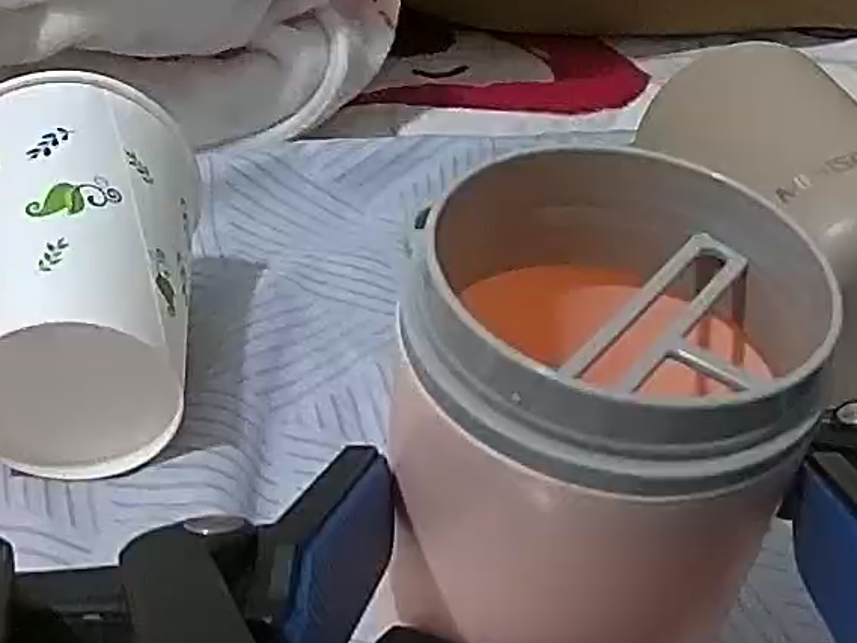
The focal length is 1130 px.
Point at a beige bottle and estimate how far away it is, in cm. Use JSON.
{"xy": [758, 115], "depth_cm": 32.1}
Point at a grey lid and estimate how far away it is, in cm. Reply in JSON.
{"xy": [624, 211], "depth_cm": 16.4}
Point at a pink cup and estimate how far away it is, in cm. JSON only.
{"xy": [582, 509], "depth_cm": 13.1}
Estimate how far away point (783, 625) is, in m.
0.244
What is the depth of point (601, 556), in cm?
13.4
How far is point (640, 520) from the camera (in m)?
0.131
